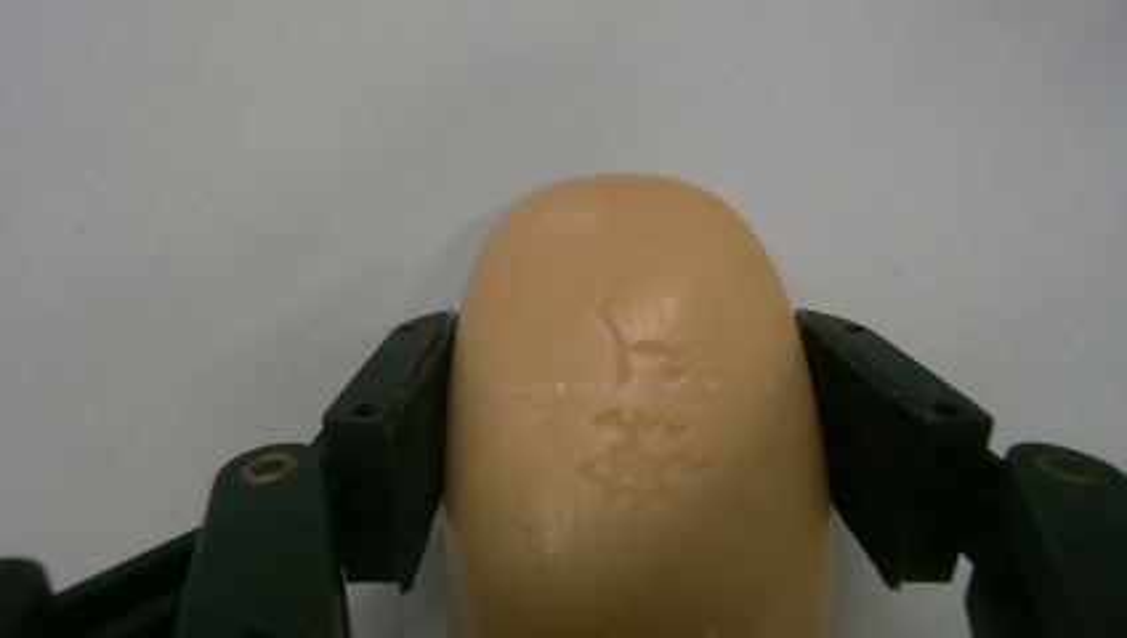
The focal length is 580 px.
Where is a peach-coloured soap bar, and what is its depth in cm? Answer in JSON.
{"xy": [639, 498], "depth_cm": 6.6}
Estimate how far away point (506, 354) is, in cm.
7.6
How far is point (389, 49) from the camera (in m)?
0.142
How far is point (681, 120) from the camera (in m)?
0.133
